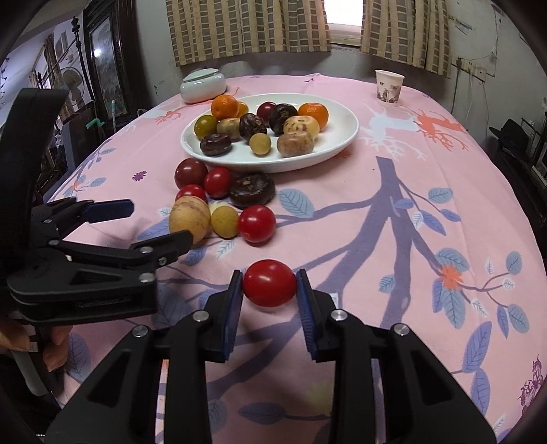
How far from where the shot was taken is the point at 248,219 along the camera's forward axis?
0.163 m

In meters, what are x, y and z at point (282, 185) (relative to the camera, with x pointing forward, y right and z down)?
(0.218, 0.012, -0.040)

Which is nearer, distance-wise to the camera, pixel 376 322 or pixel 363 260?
pixel 376 322

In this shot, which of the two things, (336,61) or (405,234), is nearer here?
(405,234)

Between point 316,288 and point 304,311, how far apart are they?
0.053 meters

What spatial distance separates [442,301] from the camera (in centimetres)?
11.4

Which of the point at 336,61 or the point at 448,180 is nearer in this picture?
the point at 448,180

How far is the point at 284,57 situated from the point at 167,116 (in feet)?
2.736

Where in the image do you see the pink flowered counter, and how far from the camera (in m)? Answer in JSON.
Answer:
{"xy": [393, 239], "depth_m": 0.161}

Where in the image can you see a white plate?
(342, 137)

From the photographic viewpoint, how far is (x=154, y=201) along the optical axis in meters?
0.227

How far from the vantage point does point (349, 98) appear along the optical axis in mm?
405

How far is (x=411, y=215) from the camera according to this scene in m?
0.176

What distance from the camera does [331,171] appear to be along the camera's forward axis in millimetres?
229

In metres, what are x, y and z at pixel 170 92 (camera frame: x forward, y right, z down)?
(1.188, -0.731, -0.954)

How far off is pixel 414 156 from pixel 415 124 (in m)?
0.137

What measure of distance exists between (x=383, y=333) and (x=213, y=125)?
0.308 m

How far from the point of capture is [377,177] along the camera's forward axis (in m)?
0.218

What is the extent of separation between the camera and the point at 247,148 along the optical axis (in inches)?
10.52
